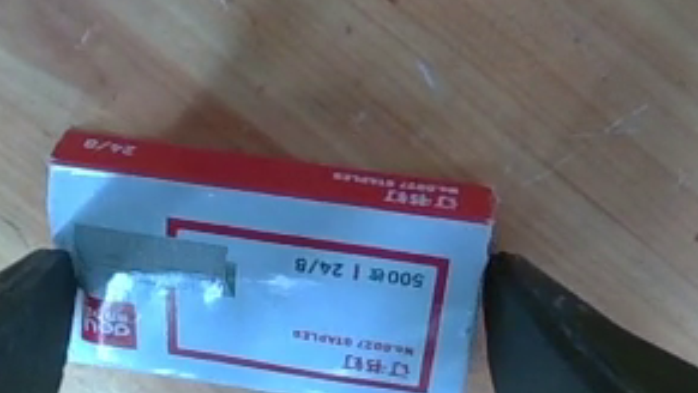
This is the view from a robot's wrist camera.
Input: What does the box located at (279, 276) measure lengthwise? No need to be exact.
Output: 65 mm.
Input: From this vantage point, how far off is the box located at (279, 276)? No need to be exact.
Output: 142 mm.
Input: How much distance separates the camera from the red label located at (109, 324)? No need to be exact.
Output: 151 mm.
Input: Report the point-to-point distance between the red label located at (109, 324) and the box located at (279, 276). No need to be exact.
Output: 30 mm.
